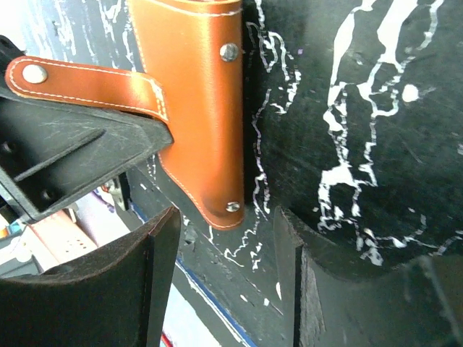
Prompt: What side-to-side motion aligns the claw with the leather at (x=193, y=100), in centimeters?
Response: 1.2cm to the left

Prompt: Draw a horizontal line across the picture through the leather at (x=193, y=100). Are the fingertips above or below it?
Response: below

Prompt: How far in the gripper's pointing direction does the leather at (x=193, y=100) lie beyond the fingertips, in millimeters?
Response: 23mm

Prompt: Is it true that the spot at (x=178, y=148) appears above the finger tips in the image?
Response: yes

